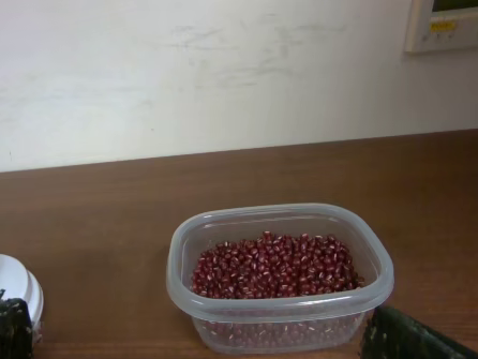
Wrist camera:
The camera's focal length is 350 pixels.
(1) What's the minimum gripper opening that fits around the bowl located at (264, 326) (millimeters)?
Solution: About 154mm
